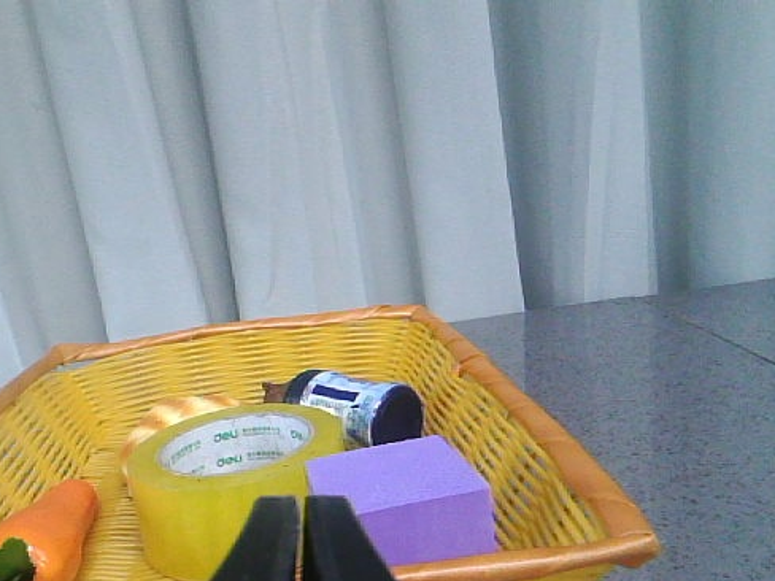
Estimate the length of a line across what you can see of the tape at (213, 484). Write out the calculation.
True size: about 11.0 cm
Opposite edges: (141, 540), (298, 405)
Apparent size = sqrt((298 - 141)^2 + (540 - 405)^2) = 207 px
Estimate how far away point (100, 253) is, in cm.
74.1
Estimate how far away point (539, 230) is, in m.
0.766
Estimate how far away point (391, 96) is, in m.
0.729
